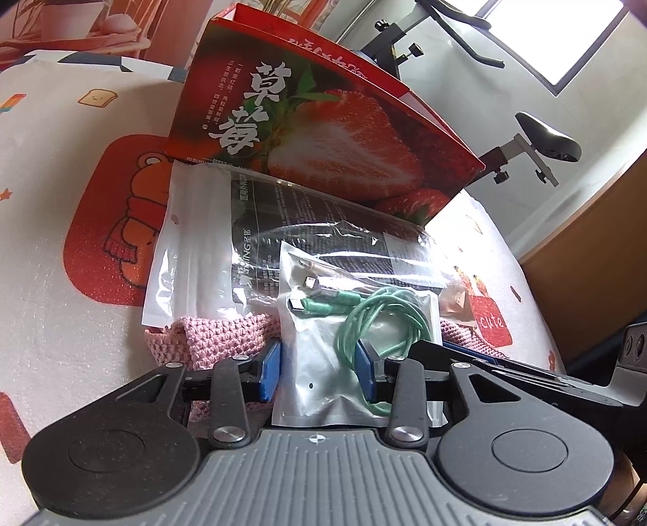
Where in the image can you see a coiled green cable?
[351,331]

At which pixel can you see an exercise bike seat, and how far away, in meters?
(550,140), 0.612 meters

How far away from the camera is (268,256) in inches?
7.79

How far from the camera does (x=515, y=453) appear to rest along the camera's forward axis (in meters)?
0.04

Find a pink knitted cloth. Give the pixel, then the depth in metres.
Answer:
(218, 336), 0.141 metres

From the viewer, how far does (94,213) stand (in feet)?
0.54

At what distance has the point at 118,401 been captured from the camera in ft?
0.21

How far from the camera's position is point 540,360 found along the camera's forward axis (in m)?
0.39

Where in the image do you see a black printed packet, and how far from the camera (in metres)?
(307,227), 0.230 metres

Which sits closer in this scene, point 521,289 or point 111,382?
point 111,382

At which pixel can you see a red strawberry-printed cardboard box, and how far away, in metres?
[324,134], 0.238 metres

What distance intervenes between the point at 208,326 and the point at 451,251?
373 mm

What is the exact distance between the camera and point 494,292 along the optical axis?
0.42 metres

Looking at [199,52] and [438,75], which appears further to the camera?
[438,75]

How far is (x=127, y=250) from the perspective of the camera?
16.7cm

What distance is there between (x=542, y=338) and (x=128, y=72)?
803 millimetres

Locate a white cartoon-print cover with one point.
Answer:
[61, 202]

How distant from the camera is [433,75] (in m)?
1.02

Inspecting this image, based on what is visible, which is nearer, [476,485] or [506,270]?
[476,485]

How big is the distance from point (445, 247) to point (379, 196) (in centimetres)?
16.5

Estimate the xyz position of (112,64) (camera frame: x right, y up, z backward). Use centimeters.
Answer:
(-29.5, 29.9, -27.8)

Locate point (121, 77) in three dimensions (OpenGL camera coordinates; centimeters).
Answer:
(-25.2, 25.1, -26.5)

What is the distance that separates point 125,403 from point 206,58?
0.709 ft
